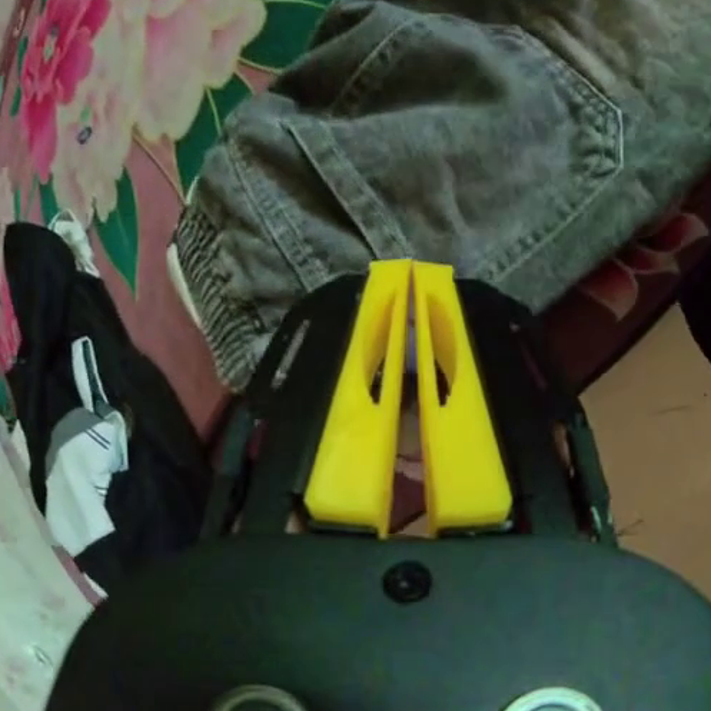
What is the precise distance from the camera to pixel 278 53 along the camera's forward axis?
1.296 feet

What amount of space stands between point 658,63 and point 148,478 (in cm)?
93.8

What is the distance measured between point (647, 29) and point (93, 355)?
1.013 metres

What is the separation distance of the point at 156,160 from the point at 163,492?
1.898 ft

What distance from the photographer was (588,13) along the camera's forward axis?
219 millimetres

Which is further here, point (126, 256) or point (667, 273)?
point (126, 256)

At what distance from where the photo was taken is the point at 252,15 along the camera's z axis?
401mm

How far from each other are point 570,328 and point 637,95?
0.215 meters

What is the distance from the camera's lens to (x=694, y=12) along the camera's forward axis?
0.171 meters

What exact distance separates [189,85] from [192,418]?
526 millimetres

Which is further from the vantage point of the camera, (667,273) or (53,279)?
(53,279)

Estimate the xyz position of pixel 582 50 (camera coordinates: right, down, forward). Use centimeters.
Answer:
(18.8, -24.9, 23.4)

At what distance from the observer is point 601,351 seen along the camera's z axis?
0.332 m

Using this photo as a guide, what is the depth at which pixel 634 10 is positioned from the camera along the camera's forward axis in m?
0.198

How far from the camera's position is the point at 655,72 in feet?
0.690

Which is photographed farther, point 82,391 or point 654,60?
point 82,391

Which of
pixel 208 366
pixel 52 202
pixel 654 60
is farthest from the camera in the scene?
pixel 52 202

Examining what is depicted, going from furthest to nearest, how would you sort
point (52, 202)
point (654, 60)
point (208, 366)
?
point (52, 202) > point (208, 366) > point (654, 60)

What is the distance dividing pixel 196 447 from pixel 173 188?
1.379ft

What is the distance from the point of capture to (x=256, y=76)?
0.420m

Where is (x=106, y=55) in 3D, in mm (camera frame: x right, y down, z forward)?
(-565, -591, 614)

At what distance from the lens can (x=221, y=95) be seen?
18.08 inches

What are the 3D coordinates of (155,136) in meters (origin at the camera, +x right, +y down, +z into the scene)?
(-0.342, -0.336, 0.555)
